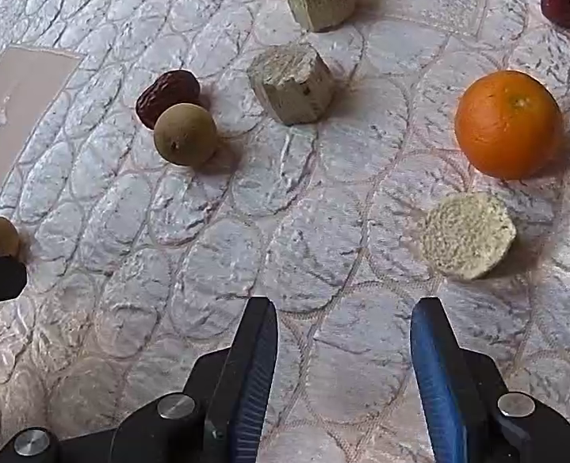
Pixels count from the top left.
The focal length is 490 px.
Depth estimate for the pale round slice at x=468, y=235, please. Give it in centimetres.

13.1

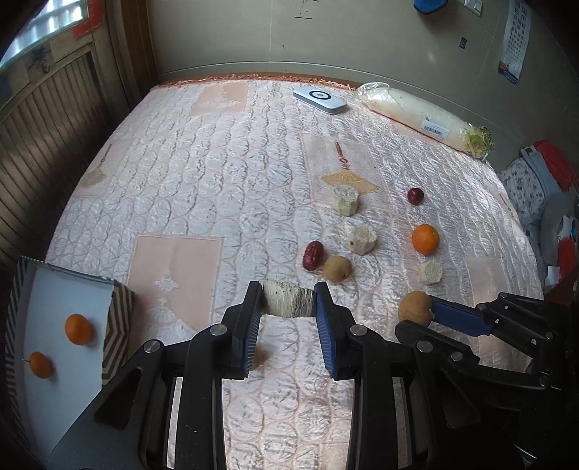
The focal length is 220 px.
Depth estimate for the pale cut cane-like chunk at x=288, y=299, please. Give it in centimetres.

10.4

